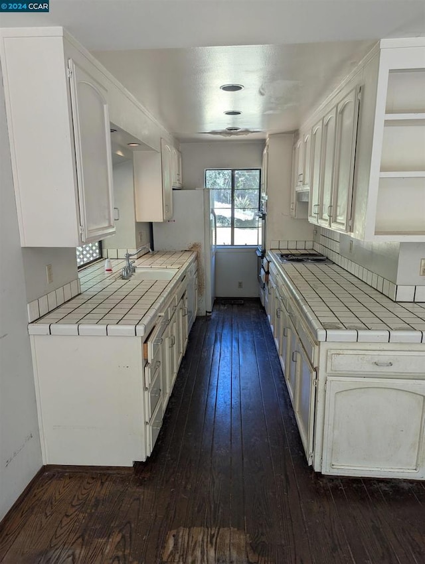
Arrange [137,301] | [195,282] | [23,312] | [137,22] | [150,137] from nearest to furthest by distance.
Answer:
1. [137,22]
2. [23,312]
3. [137,301]
4. [150,137]
5. [195,282]

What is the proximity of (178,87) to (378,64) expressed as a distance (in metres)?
1.36

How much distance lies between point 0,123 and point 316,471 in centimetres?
239

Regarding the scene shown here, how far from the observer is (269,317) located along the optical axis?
454cm

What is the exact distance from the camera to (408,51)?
6.29 ft

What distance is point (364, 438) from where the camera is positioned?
203 centimetres

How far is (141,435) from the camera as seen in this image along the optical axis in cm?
213

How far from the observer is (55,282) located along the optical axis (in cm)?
228

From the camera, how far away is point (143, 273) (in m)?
3.73

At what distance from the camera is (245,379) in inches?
131

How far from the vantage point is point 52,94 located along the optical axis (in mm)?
1779

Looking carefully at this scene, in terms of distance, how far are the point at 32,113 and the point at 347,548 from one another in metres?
2.45

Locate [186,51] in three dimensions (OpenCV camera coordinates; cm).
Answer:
(-14, -124, 206)

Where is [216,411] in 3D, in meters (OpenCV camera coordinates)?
(0.03, 0.95, 2.83)

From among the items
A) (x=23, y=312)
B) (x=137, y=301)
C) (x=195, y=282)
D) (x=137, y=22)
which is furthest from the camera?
(x=195, y=282)

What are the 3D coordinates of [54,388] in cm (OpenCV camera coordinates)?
(-86, 58, 210)

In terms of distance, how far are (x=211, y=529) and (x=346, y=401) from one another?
905 millimetres

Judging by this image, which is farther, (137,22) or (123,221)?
(123,221)

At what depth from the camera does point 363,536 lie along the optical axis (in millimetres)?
1767

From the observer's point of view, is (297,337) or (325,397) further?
(297,337)

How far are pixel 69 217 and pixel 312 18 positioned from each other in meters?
1.40

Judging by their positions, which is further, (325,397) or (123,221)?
(123,221)

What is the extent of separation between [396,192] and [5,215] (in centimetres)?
208
